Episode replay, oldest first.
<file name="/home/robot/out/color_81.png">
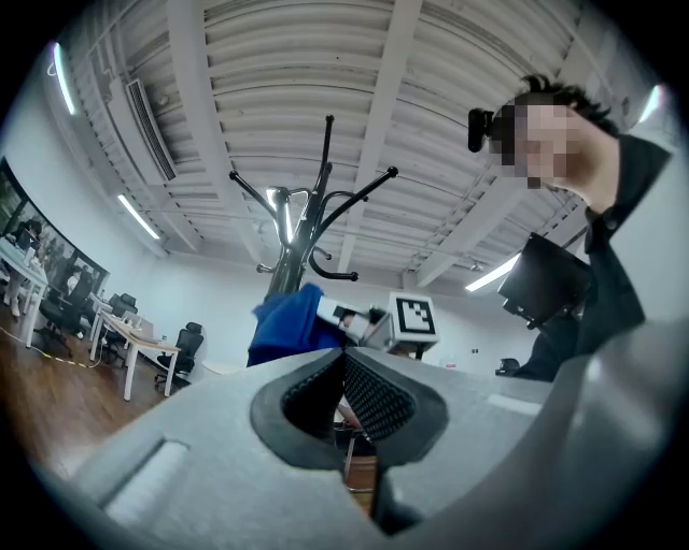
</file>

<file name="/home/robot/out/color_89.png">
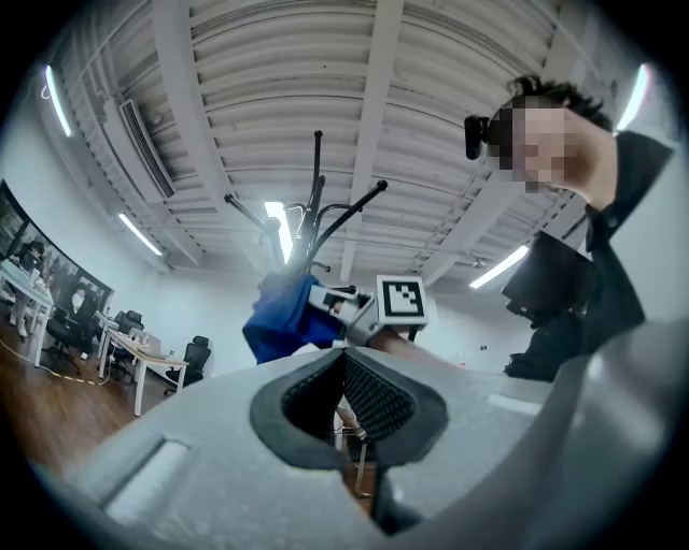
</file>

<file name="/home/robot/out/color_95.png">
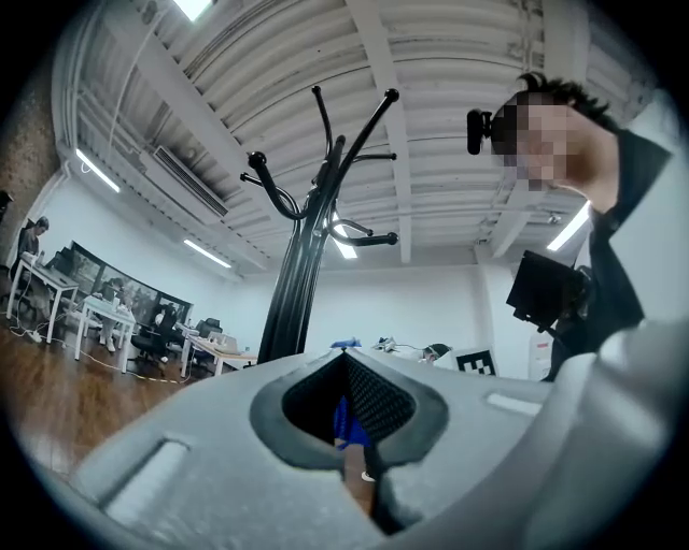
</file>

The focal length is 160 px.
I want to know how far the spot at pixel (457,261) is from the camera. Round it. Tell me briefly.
About 2.6 metres from the camera.
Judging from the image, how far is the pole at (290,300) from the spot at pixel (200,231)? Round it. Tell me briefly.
Straight line: 4.5 metres.
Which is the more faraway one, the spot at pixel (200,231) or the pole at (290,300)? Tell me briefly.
The spot at pixel (200,231) is deeper.
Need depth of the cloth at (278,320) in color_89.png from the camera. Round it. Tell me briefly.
Roughly 0.2 metres.
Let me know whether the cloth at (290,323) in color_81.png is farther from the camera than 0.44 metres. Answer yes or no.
No.
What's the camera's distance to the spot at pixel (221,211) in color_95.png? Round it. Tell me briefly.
It's 2.1 metres away.
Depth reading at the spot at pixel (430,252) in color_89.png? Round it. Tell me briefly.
Looks like 2.7 metres.
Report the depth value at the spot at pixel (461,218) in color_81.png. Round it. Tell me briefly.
The depth is 2.0 metres.
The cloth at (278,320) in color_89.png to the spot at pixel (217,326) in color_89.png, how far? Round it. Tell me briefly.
3.5 metres or so.
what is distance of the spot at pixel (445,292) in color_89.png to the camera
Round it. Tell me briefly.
Depth: 3.1 metres.
